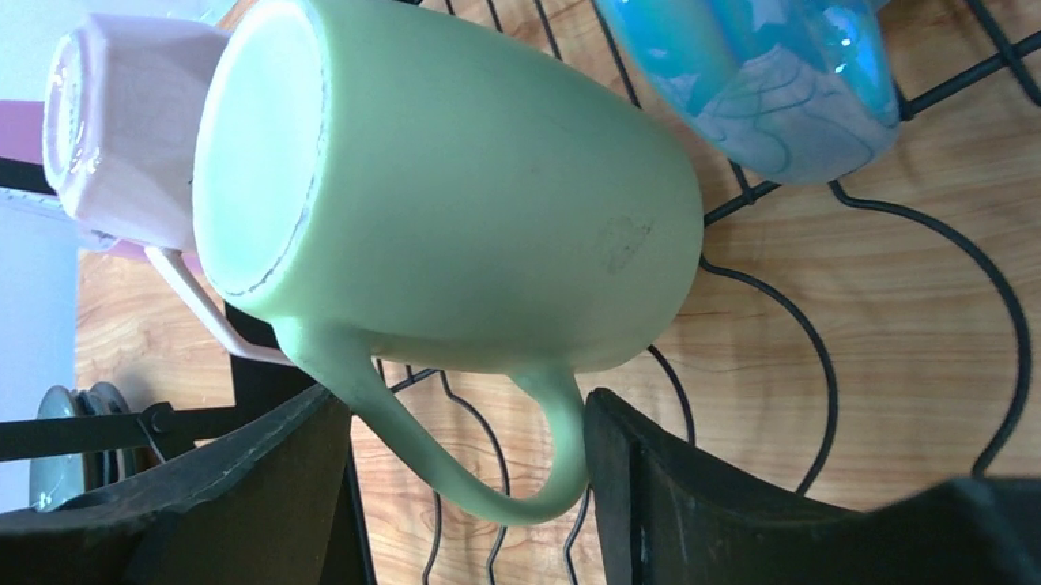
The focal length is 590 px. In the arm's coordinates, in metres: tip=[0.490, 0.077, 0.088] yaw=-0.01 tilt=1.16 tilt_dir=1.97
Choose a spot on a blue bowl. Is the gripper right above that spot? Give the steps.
Blue bowl: at (768, 71)
Where the gripper would land: (610, 392)
Error right in the picture ≈ 0.084 m
Error up in the picture ≈ 0.045 m
Picture right, in the arm's axes = (cos(yaw), sin(yaw)) = (cos(-0.01), sin(-0.01)) = (1.000, -0.010)
Picture up, in the arm's axes = (-sin(yaw), cos(yaw)) = (0.010, 1.000)
Move = error right * picture right + error up * picture up = 0.084 * (1.000, -0.010) + 0.045 * (0.010, 1.000) = (0.084, 0.044) m
Goal = tip + move = (0.490, 0.077) + (0.084, 0.044) = (0.574, 0.121) m
Distance to move = sqrt(0.084^2 + 0.044^2) = 0.095 m
Lined up (within 0.02 m)? 0.095 >= 0.02, so no
